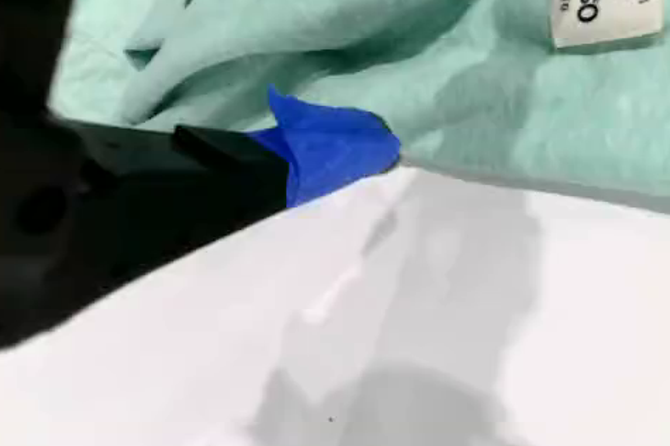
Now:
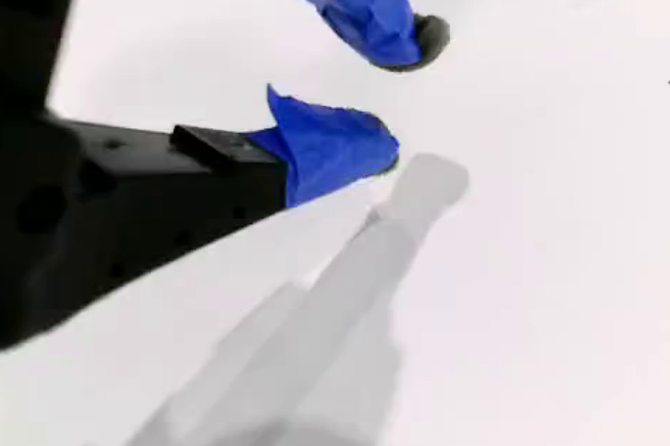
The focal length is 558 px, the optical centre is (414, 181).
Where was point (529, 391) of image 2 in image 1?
out of view
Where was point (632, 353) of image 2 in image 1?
out of view
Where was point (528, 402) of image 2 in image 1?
out of view
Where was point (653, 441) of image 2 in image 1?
out of view
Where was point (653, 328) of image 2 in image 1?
out of view
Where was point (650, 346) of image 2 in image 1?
out of view
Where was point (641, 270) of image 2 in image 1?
out of view
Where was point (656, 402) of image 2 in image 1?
out of view
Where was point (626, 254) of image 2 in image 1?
out of view
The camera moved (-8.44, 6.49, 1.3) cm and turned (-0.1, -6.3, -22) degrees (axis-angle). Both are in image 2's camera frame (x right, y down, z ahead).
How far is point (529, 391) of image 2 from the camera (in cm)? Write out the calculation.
Same point in image 1: out of view, so can't triangulate
Depth by eye ≈ 8.4 cm
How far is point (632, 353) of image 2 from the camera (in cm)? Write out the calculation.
Same point in image 1: out of view, so can't triangulate
Depth by eye ≈ 8.1 cm
